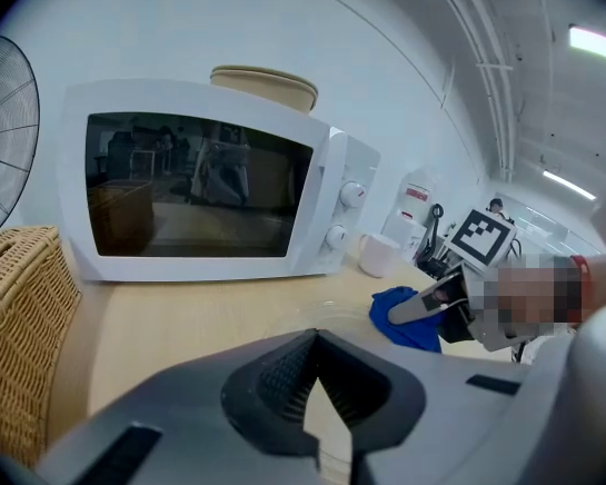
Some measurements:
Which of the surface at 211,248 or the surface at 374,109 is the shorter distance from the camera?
surface at 211,248
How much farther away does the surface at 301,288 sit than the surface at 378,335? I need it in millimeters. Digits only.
70
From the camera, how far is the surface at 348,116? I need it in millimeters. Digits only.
916
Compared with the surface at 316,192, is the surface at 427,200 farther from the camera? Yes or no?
yes
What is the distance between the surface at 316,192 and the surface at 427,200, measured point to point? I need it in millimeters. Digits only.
1552
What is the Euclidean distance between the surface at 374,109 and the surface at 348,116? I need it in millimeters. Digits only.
248
